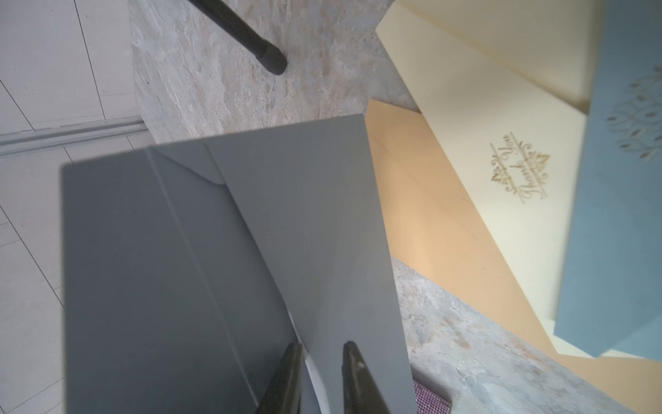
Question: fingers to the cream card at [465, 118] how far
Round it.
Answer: approximately 0.14 m

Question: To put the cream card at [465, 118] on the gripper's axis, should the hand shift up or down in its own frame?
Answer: up

